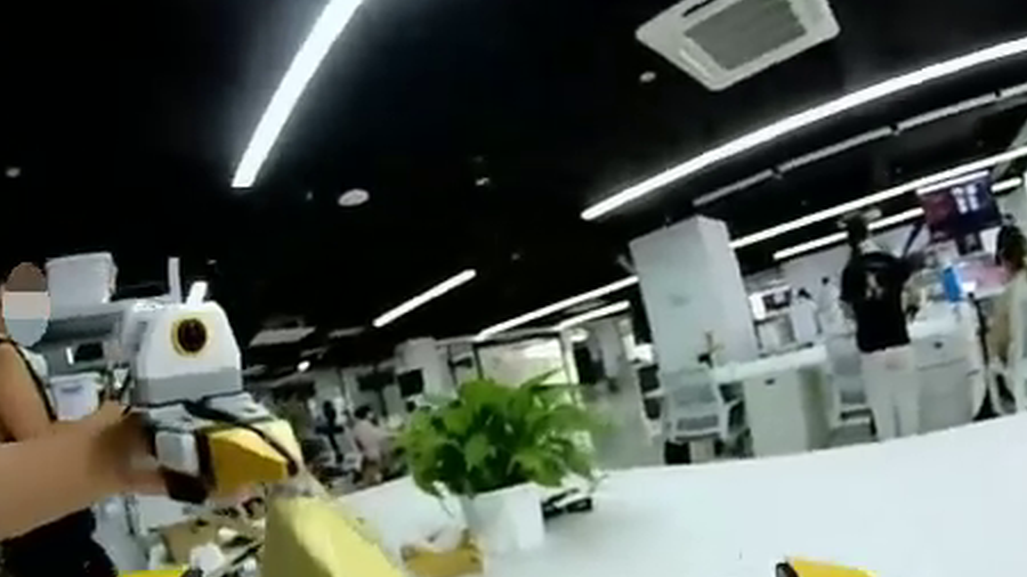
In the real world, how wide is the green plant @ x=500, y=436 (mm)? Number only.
181

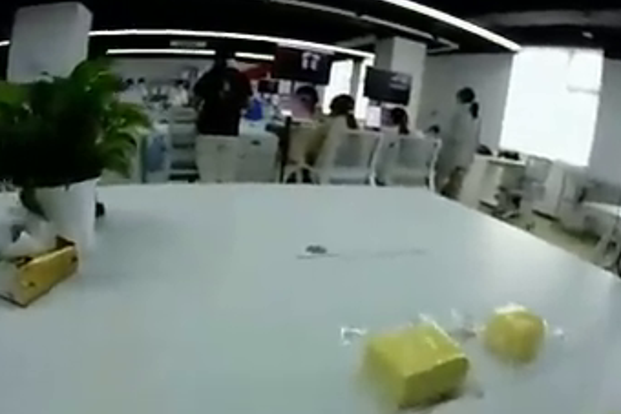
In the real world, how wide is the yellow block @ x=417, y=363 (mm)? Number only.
96

